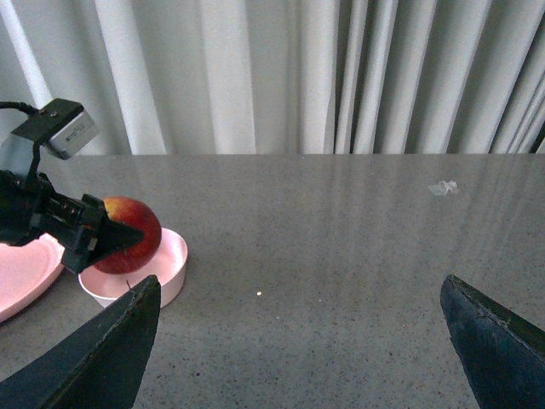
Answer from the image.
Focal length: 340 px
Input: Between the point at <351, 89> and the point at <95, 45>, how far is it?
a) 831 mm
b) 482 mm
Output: b)
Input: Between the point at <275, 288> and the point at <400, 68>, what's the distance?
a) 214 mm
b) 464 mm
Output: b)
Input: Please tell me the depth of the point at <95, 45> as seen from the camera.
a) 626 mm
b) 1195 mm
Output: a)
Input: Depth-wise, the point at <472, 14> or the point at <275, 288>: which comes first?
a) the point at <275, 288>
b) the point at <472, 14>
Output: a)
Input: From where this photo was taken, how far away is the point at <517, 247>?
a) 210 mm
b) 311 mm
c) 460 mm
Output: c)
